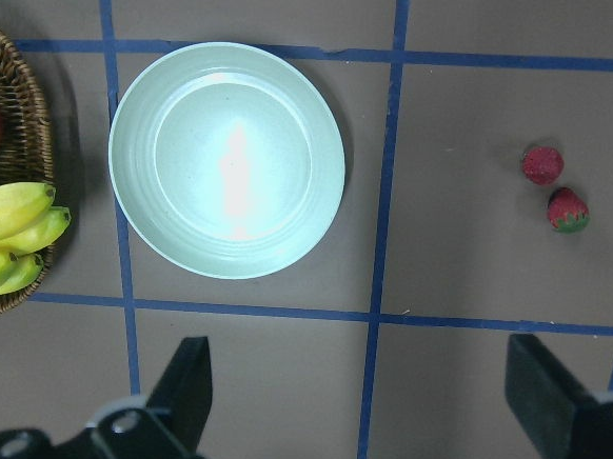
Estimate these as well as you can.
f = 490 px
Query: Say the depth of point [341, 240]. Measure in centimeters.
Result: approx. 45.1 cm
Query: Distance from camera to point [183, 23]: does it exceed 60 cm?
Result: nope
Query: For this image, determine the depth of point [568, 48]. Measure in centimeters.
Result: approx. 38.6 cm
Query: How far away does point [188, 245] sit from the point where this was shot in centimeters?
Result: approx. 45.1 cm
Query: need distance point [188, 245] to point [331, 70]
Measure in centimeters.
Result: approx. 20.0 cm
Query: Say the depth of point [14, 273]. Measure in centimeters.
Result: approx. 41.1 cm
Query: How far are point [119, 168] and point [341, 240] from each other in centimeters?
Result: approx. 20.3 cm
